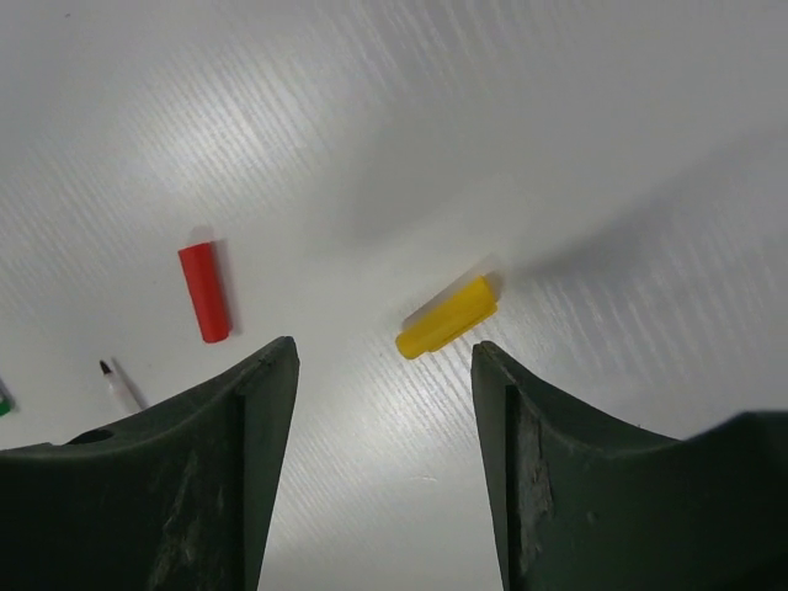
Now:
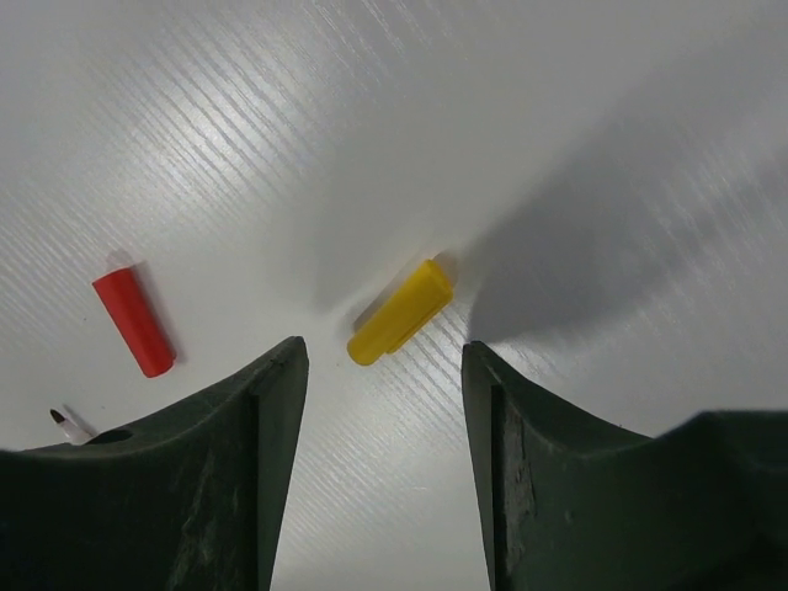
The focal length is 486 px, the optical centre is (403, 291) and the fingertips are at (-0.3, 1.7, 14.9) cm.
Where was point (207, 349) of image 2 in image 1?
[261, 324]
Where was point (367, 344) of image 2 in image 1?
[413, 340]
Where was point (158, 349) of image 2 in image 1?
[219, 318]
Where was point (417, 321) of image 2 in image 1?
[460, 328]
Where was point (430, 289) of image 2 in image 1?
[477, 303]
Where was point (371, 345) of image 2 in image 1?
[417, 342]
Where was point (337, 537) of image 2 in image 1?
[344, 518]
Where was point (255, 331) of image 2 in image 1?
[311, 314]
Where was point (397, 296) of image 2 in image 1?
[447, 304]
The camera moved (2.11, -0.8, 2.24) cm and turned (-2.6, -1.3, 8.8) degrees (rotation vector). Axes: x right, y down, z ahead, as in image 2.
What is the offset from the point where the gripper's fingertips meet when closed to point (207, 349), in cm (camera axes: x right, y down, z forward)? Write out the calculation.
Match in image 1: (261, 324)
Lens distortion: small
Without the rotation = (261, 324) rotated by (2.6, 1.3, -8.8) degrees = (278, 322)
Parallax in x = 278 − 207 = 71 px
Pixels from centre = 278 − 403 = -125 px
Depth = (focal length × move right − pixels from centre × move ahead) / parallax = (486 × 2.11 − (-125) × 2.24) / 71 = (1025.46 − (-280)) / 71 = 1305.46 / 71 = 18.4 cm
Right of the camera = (x − centre x) × depth / focal length = (207 − 403) × 18.4 / 486 = -7.4 cm
Down from the camera = (y − centre y) × depth / focal length = (349 − 291) × 18.4 / 486 = 2.2 cm
From the fingertips = (right, down, depth) − fingertips = (-7.4, 2.2, 18.4) − (-0.3, 1.7, 14.9) = (-7.1, 0.5, 3.5) cm
Would closing now pinch that exact spot? no
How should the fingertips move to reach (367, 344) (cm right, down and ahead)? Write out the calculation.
Match in image 1: (413, 340)
Lens distortion: small
Without the rotation = (413, 340) rotated by (2.6, 1.3, -8.8) degrees = (430, 315)
Parallax in x = 430 − 367 = 63 px
Pixels from centre = 430 − 403 = 27 px
Depth = (focal length × move right − pixels from centre × move ahead) / parallax = (486 × 2.11 − 27 × 2.24) / 63 = (1025.46 − 60.48) / 63 = 964.98 / 63 = 15.3 cm
Right of the camera = (x − centre x) × depth / focal length = (367 − 403) × 15.3 / 486 = -1.1 cm
Down from the camera = (y − centre y) × depth / focal length = (344 − 291) × 15.3 / 486 = 1.7 cm
From the fingertips = (right, down, depth) − fingertips = (-1.1, 1.7, 15.3) − (-0.3, 1.7, 14.9) = (-0.8, 0.0, 0.4) cm
Would closing now pinch that exact spot? yes
